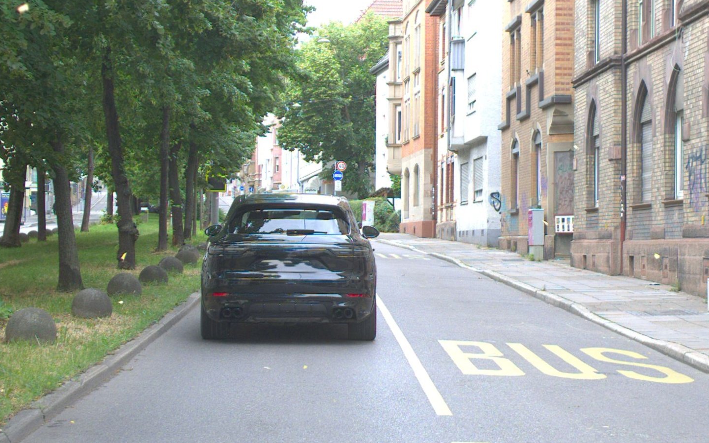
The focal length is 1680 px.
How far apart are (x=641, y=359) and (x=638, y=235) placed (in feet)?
58.4

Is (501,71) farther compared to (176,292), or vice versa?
(501,71)

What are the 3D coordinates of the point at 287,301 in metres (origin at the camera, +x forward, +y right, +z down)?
(17.71, -0.70, 0.84)

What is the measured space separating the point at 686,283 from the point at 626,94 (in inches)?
313

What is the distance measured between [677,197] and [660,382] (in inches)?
663

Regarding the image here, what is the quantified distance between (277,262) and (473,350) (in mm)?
2392

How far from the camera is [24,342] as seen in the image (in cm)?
1597

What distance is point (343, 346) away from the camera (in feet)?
60.0

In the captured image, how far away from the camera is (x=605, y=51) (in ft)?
129

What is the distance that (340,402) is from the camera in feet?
43.4

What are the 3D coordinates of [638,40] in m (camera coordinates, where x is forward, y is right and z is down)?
(35.83, 6.07, -3.85)

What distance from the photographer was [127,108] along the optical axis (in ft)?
108

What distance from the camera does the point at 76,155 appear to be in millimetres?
25145

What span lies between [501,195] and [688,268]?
87.9ft

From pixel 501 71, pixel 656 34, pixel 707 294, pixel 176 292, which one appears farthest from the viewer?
pixel 501 71

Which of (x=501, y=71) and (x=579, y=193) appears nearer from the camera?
(x=579, y=193)

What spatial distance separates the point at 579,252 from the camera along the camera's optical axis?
44.7 meters

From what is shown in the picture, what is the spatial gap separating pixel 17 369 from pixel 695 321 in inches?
482

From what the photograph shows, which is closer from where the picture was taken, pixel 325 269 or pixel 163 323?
pixel 325 269

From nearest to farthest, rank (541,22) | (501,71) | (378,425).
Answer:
(378,425) < (541,22) < (501,71)

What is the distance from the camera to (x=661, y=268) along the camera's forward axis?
109 feet

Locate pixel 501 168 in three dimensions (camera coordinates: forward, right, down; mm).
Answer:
(57801, 5068, -1814)

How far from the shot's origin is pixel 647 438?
1159 cm
